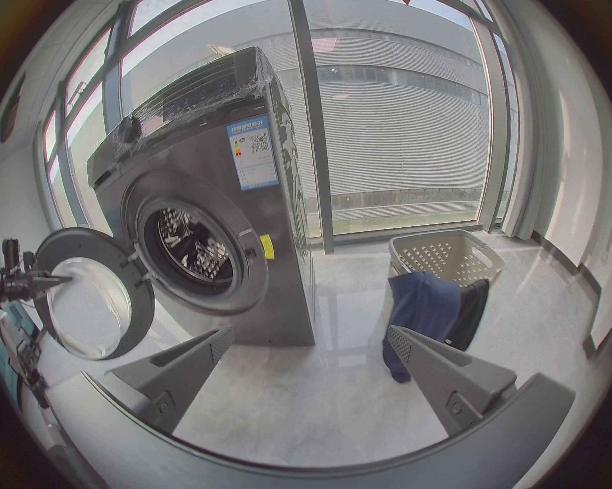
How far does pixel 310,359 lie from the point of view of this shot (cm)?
54.4cm
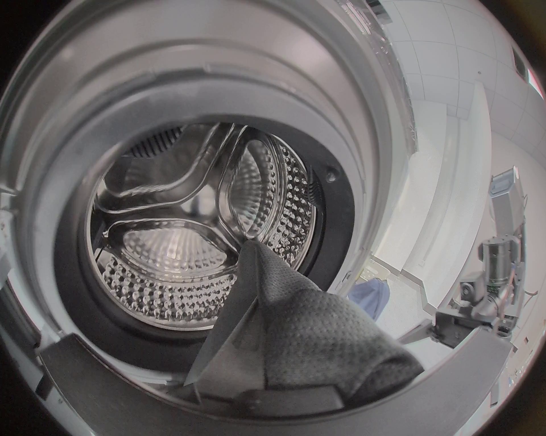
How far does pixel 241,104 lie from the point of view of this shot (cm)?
5.4cm
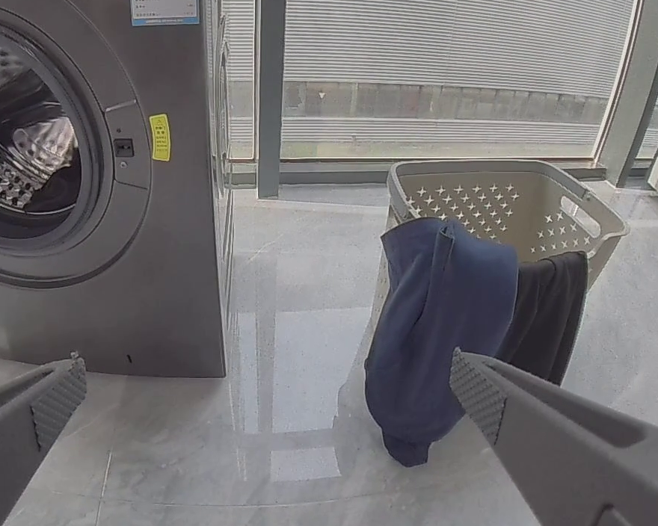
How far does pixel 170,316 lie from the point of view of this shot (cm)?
56.0cm
